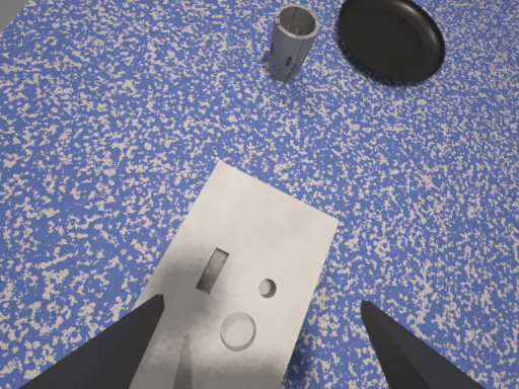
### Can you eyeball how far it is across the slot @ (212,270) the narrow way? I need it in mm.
~11 millimetres

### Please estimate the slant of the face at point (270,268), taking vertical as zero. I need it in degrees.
~90 deg

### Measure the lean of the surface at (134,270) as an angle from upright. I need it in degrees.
~90 deg

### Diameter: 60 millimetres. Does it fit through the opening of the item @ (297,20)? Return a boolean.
false

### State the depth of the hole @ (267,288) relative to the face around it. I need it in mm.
~19 millimetres

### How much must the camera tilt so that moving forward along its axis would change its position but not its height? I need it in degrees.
~72 deg

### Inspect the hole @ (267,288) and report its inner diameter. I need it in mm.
~13 millimetres

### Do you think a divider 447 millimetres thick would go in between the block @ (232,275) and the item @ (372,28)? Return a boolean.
false

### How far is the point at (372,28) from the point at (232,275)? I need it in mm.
~397 millimetres

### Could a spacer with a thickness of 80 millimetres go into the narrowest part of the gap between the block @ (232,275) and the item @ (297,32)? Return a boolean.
true

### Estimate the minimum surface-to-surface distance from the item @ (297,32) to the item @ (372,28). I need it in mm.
~73 millimetres

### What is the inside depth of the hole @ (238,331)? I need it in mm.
~9 millimetres

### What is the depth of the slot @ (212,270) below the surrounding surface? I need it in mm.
~15 millimetres

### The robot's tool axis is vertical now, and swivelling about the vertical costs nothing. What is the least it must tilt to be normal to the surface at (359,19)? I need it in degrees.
~0 deg

